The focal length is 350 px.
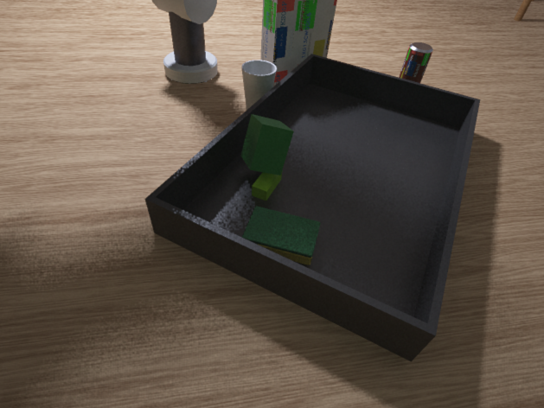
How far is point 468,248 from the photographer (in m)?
0.561

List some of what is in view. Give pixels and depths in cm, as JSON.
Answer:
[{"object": "sponge", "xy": [283, 233], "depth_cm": 52.0}, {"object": "block", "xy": [266, 144], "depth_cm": 56.3}, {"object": "cup", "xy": [257, 82], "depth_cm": 73.0}]

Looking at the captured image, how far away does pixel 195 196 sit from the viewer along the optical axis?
0.593 metres

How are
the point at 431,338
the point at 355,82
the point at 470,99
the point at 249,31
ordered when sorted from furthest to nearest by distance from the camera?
the point at 249,31 > the point at 355,82 > the point at 470,99 > the point at 431,338

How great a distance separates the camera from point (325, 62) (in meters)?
0.858

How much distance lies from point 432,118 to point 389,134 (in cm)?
13.8

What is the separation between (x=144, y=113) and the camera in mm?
770

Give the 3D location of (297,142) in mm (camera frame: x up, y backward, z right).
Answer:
(129, -728, 52)

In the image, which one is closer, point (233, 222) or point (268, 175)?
point (233, 222)

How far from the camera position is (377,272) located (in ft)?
1.684

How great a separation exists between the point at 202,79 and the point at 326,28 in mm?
327

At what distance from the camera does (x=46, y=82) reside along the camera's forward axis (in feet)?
2.742

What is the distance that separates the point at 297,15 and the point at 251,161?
0.422 m

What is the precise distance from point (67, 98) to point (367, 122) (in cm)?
68.6

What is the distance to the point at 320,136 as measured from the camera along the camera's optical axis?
749 millimetres

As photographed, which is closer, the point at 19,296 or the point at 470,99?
the point at 19,296

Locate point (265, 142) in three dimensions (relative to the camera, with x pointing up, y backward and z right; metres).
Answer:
(0.099, -0.560, -0.010)

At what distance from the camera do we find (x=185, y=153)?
682mm
